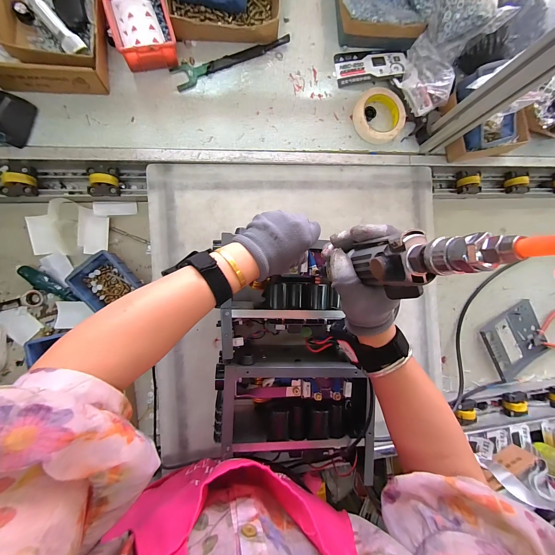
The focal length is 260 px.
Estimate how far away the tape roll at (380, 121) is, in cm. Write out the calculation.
Edges: (379, 86), (379, 144)
True size ≈ 12.0 cm
Size in the image = 144 - 86 = 58 px
Distance from the camera = focal length × true size / size in the image = 260 × 12.0 / 58 = 53.8 cm
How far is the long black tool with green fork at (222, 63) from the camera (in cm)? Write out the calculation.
Edges: (177, 86), (289, 34)
True size ≈ 24.2 cm
Size in the image = √((289 - 177)² + (86 - 34)²) = 123 px
Distance from the camera = focal length × true size / size in the image = 260 × 24.2 / 123 = 51.2 cm
